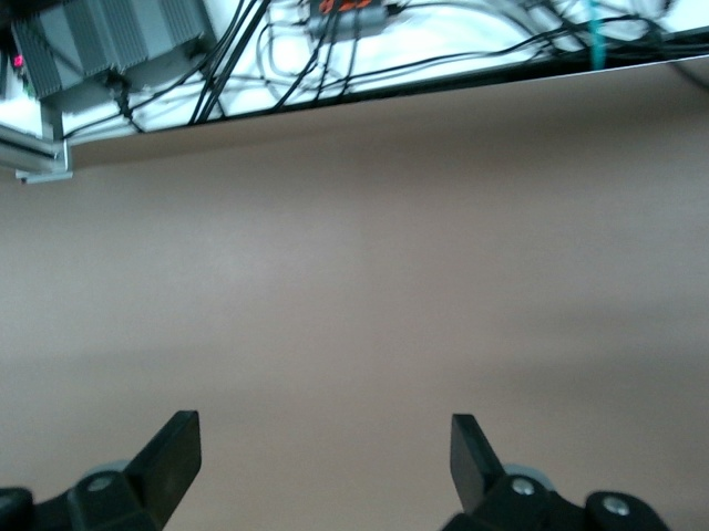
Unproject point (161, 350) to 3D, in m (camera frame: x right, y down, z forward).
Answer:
(-0.257, 0.109, 0.559)

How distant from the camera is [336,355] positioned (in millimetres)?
527

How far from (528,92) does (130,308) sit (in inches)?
22.41

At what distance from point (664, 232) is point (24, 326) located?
0.82m

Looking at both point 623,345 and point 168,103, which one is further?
point 168,103

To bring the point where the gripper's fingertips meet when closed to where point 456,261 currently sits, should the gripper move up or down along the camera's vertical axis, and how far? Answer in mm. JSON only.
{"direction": "up", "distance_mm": 66}

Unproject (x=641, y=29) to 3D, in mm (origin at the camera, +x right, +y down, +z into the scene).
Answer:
(331, -277, 494)

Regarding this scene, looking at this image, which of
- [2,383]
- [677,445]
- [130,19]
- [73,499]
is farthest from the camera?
[2,383]

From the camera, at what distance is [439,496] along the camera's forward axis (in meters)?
0.51

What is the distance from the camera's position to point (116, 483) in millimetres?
107

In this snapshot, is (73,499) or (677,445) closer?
(73,499)

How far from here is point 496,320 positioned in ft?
1.64

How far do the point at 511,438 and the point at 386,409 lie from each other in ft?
0.49

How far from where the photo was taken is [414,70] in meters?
0.53

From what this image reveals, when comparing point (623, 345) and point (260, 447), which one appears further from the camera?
point (260, 447)

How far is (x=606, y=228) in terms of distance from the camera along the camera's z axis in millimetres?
484

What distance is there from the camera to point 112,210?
0.57m

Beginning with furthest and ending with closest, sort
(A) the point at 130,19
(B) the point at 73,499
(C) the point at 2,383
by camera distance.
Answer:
1. (C) the point at 2,383
2. (A) the point at 130,19
3. (B) the point at 73,499

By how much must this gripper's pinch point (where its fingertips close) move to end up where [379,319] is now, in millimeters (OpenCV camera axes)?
(38, 3, 356)

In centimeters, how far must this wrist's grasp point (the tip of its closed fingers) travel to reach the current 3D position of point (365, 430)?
38.4

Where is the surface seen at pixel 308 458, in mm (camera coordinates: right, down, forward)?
(-61, 238, 531)

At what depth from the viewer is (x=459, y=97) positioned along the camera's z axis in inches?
20.02

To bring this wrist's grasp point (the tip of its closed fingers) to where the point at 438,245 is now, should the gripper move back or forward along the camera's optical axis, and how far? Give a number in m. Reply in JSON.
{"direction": "forward", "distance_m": 0.347}

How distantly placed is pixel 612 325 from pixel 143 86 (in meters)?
0.66

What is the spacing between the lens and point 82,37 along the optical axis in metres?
0.53

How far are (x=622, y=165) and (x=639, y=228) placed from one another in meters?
0.07

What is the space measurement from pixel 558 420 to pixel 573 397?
3.2cm
